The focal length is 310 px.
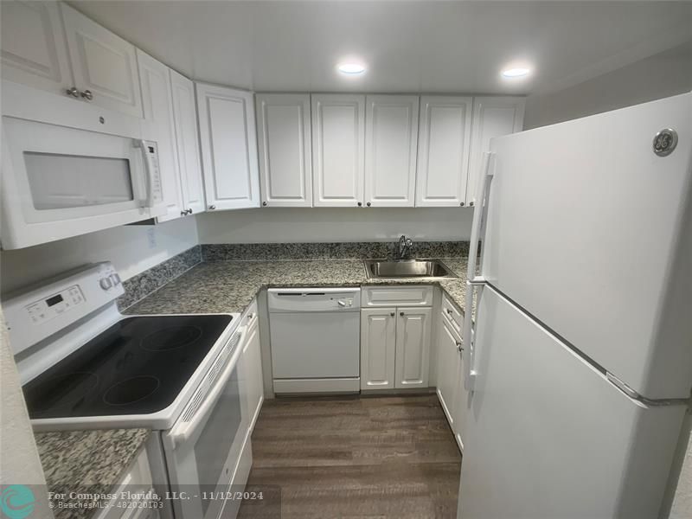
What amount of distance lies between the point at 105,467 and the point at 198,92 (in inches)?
77.1

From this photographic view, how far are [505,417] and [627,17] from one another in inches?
59.6

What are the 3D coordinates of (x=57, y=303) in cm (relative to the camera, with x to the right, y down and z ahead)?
(-110, 17, 120)

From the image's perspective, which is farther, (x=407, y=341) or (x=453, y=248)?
(x=453, y=248)

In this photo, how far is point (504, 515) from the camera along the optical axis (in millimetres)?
1021

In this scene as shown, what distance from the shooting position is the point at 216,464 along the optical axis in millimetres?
1250

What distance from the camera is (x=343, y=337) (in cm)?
227

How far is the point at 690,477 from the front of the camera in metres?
0.56

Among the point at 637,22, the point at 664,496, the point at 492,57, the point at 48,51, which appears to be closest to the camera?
the point at 664,496

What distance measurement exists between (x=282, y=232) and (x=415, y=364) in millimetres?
1520

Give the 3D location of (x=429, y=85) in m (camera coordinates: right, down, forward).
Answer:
(0.54, -1.14, 2.04)

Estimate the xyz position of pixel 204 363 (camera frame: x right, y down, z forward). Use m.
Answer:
(-0.53, 0.39, 1.17)

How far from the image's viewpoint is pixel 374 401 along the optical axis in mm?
2375

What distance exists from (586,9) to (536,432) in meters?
1.42

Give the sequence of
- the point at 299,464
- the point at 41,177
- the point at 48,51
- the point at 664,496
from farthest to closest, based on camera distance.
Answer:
the point at 299,464 → the point at 48,51 → the point at 41,177 → the point at 664,496

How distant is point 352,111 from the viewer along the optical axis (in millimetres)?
2240

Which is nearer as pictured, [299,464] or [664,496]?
[664,496]

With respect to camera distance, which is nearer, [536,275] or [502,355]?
[536,275]

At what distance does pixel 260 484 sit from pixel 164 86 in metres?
2.21

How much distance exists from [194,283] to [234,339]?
86 centimetres

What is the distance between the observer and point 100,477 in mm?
721

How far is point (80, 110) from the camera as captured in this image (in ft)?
2.96

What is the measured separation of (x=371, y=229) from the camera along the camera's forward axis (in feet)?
8.89
